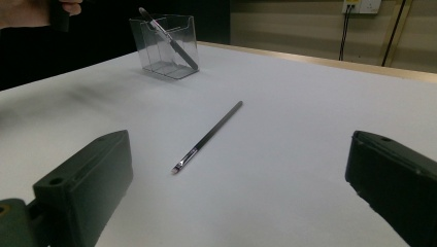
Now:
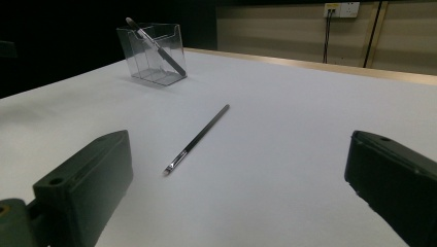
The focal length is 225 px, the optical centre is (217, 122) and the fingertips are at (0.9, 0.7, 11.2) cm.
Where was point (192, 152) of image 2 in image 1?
[202, 150]
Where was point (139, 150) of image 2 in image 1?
[146, 148]
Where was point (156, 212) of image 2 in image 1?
[162, 212]
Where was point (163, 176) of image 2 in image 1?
[172, 174]
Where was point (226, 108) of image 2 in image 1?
[239, 105]
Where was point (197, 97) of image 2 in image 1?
[209, 92]
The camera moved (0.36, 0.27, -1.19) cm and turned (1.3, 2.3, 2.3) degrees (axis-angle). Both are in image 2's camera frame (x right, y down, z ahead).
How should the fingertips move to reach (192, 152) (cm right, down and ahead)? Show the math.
Match in image 1: (202, 150)
Lens distortion: small
Corrected for the turn = (202, 150) rotated by (-1.3, -2.3, -2.3) degrees = (194, 156)
Shift in y = 156 − 152 = 4 px, too small to triangulate
Estimated depth ≈ 25.5 cm
Right of the camera = (x − centre x) × depth / focal length = (192 − 217) × 25.5 / 225 = -2.8 cm
Down from the camera = (y − centre y) × depth / focal length = (152 − 122) × 25.5 / 225 = 3.4 cm
From the fingertips = (right, down, depth) − fingertips = (-2.8, 3.4, 25.5) − (0.9, 0.7, 11.2) = (-3.7, 2.7, 14.3) cm
Between the fingers? no
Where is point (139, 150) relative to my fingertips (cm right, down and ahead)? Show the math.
Match in image 1: (146, 148)
Lens distortion: small
Corrected for the turn = (146, 148) rotated by (-1.3, -2.3, -2.3) degrees = (137, 157)
Shift in y = 157 − 150 = 7 px, too small to triangulate
Estimated depth ≈ 26.7 cm
Right of the camera = (x − centre x) × depth / focal length = (139 − 217) × 26.7 / 225 = -9.3 cm
Down from the camera = (y − centre y) × depth / focal length = (150 − 122) × 26.7 / 225 = 3.3 cm
From the fingertips = (right, down, depth) − fingertips = (-9.3, 3.3, 26.7) − (0.9, 0.7, 11.2) = (-10.2, 2.6, 15.5) cm
Between the fingers? no
